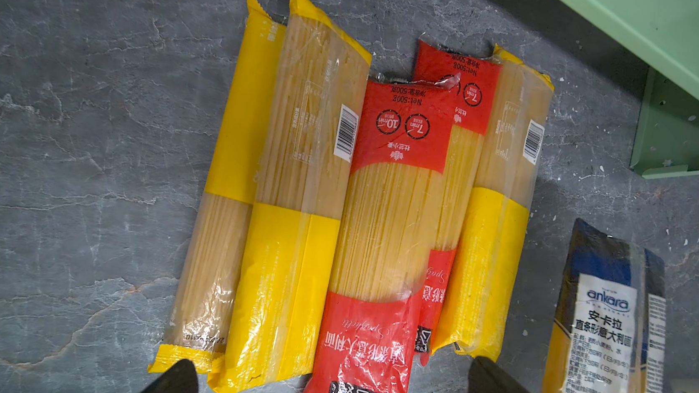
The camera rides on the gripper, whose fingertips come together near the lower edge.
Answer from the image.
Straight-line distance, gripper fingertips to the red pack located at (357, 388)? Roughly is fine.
About 15 centimetres.
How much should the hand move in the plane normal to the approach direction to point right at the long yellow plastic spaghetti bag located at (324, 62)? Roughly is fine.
1 centimetre left, 9 centimetres up.
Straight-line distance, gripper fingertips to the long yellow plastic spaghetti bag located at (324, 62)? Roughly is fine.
About 20 centimetres.
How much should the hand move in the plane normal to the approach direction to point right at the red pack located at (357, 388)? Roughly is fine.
It's 2 centimetres right and 13 centimetres down.
